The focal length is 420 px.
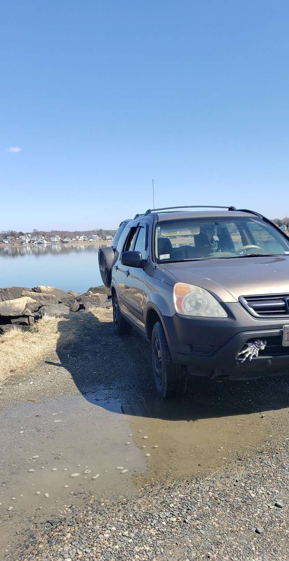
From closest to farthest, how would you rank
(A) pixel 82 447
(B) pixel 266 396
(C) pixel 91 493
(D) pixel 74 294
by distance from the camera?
(C) pixel 91 493 → (A) pixel 82 447 → (B) pixel 266 396 → (D) pixel 74 294

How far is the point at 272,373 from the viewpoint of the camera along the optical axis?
3.75 meters

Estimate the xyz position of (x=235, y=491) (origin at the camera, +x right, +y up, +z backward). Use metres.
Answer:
(0.59, -1.37, -2.71)

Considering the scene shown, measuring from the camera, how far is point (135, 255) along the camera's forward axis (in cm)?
487

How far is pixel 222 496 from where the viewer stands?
265cm

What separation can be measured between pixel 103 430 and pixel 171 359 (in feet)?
2.93

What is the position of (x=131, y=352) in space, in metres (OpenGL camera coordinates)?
(-0.19, -1.10, -6.36)

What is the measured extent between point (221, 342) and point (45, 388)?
8.26 ft

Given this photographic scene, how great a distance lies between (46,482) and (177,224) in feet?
10.9

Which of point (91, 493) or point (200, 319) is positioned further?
point (200, 319)

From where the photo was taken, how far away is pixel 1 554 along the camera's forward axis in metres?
2.24

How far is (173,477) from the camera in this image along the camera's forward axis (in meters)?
2.93

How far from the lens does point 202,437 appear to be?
3.50m

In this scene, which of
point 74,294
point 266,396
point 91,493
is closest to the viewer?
point 91,493

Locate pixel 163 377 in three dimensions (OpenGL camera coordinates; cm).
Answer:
(19, -96, -413)

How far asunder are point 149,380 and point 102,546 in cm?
279

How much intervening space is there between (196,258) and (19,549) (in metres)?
3.24

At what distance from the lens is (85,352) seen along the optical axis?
6.54 m

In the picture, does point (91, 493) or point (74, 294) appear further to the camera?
point (74, 294)

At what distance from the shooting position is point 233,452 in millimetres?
3232

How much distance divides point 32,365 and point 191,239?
286 centimetres

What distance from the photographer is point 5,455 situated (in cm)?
341

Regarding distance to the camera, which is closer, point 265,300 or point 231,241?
point 265,300
